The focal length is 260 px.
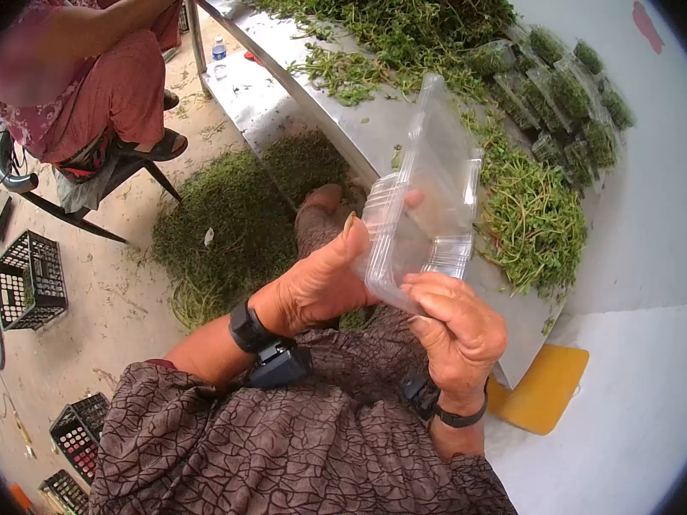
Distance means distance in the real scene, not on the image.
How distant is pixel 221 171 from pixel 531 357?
1.076m

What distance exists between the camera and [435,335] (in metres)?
0.186

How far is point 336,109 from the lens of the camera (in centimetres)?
28.7

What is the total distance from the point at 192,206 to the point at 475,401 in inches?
41.46

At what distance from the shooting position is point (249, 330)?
22.1 cm

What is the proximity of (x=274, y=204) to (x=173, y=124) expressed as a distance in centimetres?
72.5

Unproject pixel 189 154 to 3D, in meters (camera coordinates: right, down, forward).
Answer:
(-0.676, -0.457, 0.957)

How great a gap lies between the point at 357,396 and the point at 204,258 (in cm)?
77.0

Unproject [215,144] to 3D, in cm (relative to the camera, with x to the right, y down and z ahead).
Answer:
(-55.7, -49.3, 97.7)

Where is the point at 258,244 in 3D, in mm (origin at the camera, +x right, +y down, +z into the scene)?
(-296, -47, 887)

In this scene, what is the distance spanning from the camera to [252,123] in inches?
33.74

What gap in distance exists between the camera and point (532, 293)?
32.4cm

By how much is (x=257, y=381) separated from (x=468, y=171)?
0.330 metres

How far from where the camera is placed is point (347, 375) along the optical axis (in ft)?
1.201

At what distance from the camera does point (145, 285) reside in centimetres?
83.0

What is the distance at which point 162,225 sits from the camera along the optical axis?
867mm

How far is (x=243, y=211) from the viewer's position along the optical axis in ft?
2.889

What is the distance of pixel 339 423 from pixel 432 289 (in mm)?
155
